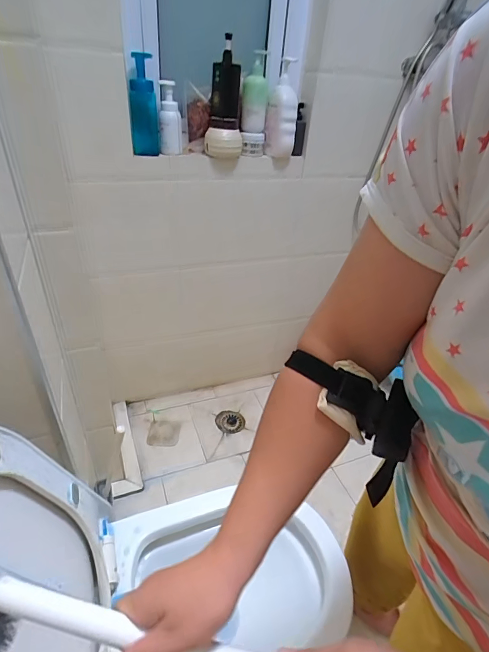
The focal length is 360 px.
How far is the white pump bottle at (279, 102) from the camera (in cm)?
115.2
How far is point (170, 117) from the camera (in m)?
1.045
